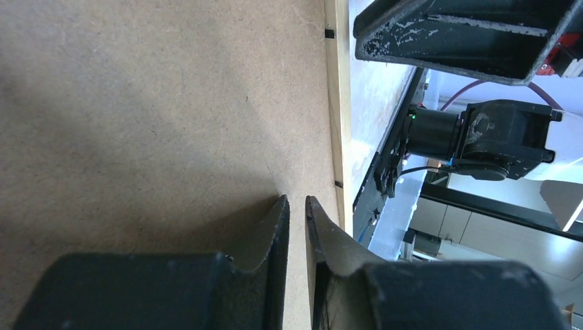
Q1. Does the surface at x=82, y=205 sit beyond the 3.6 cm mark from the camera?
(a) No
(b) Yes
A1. b

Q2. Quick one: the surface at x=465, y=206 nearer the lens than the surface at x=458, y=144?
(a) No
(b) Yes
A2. a

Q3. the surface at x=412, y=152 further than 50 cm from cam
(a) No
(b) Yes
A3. a

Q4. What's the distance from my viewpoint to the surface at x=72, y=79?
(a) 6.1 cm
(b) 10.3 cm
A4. a

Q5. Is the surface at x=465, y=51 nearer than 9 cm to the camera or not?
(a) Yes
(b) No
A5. b

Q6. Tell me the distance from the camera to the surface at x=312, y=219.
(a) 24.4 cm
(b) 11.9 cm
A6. b

